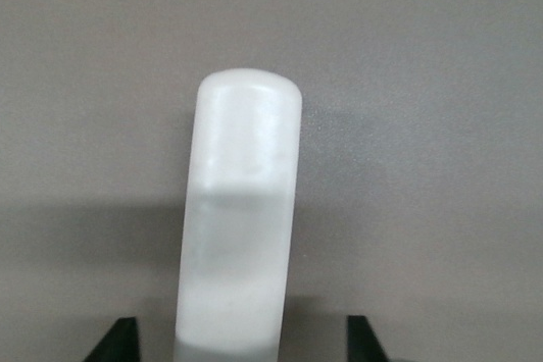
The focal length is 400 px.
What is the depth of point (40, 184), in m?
0.189
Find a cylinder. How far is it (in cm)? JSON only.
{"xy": [247, 120], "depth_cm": 13.2}
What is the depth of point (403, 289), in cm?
18.8
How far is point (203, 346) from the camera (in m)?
0.135
